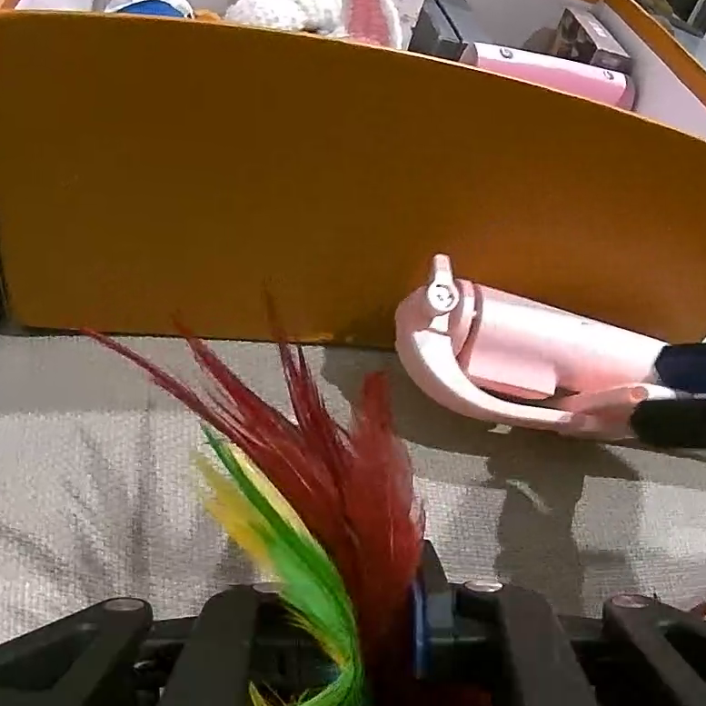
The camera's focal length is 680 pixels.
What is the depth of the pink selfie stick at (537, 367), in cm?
21.5
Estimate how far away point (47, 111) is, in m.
0.15
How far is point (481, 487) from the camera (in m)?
0.24
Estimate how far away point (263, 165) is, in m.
0.18
